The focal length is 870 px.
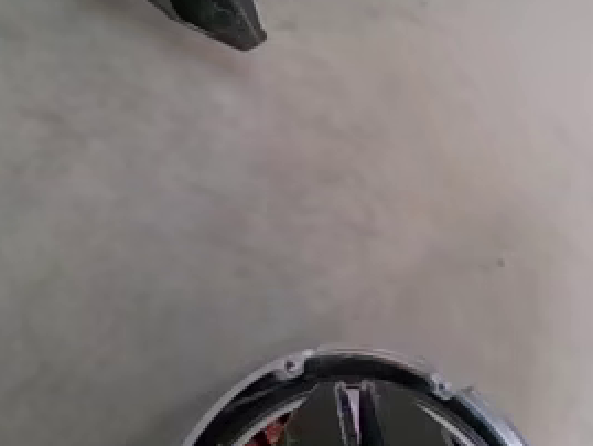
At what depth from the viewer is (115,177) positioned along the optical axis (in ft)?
0.561

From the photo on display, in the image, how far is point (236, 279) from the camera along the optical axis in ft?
0.585

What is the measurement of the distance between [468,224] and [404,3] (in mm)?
65

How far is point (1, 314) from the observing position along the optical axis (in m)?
0.146

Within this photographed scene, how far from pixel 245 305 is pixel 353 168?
2.04 inches

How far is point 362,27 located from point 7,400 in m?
0.138

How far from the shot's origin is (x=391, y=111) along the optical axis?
227 millimetres

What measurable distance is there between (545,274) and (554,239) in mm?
14

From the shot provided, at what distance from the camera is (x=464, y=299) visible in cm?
21.6

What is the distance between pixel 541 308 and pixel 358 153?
66 mm

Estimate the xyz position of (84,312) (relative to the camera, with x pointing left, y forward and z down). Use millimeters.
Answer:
(38, 155, 16)

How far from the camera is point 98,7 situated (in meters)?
0.185

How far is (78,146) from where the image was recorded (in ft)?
0.553

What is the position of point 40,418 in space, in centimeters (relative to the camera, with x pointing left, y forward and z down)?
(4.3, 14.2, 3.3)

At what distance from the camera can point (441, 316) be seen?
210mm

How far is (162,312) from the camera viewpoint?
0.165 m

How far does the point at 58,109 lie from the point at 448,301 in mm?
103

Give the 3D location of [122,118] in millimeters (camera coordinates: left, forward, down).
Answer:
(36, 177, -21)
